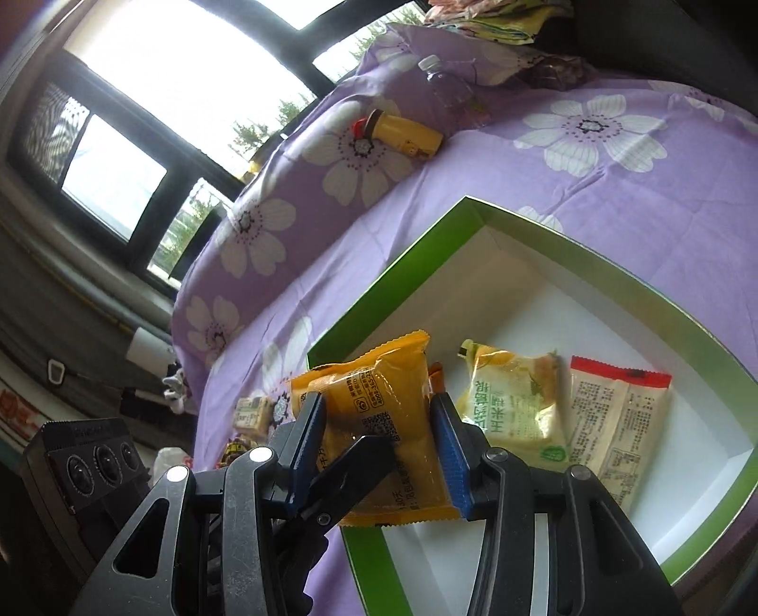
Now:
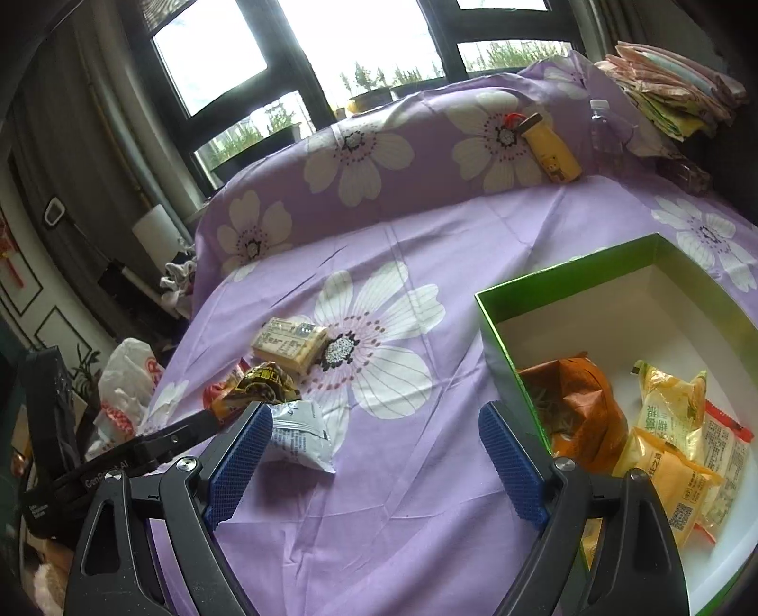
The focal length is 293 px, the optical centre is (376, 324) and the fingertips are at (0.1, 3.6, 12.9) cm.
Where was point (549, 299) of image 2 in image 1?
[379, 319]
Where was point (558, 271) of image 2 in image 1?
[374, 290]
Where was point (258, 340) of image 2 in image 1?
[234, 420]
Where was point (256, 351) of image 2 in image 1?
[236, 429]
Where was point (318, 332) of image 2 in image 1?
[263, 401]
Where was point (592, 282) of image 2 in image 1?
[421, 278]
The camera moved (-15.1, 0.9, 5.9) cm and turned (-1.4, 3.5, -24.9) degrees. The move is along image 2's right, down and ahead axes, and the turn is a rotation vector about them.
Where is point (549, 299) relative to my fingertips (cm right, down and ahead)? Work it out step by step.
Same point in image 1: (379, 319)
Lens distortion: too large to triangulate
Depth: about 20.0 cm
Right of the camera: about 13.5 cm
Down from the camera: about -2.0 cm
From the fingertips = (right, down, depth) - fingertips = (13.5, -2.0, 20.0) - (0.1, 3.6, 12.9) = (13.4, -5.6, 7.1) cm
If I closed now, would that point be between the fingertips? no
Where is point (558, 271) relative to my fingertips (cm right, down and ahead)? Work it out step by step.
Same point in image 1: (374, 290)
Lens distortion: too large to triangulate
Depth: about 18.5 cm
Right of the camera: about 13.5 cm
Down from the camera: about -3.9 cm
From the fingertips = (right, down, depth) - fingertips = (13.5, -3.9, 18.5) - (0.1, 3.6, 12.9) = (13.4, -7.5, 5.6) cm
If I closed now, would that point be between the fingertips? no
